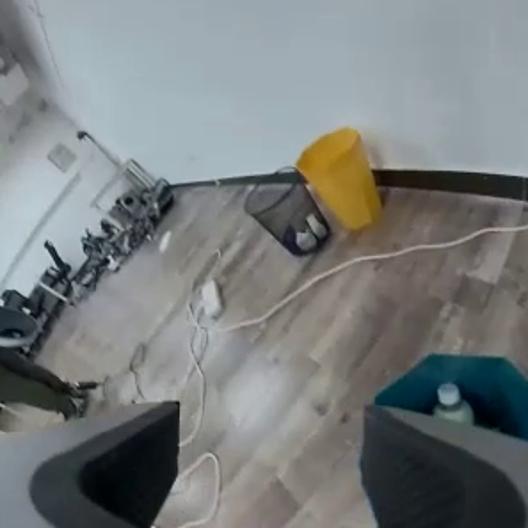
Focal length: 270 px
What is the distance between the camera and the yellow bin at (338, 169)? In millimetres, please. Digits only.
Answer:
762
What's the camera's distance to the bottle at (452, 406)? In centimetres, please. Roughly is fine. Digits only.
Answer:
32
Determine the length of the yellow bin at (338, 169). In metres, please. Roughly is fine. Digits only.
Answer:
0.34
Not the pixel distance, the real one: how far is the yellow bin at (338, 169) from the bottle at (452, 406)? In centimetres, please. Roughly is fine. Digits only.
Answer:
68
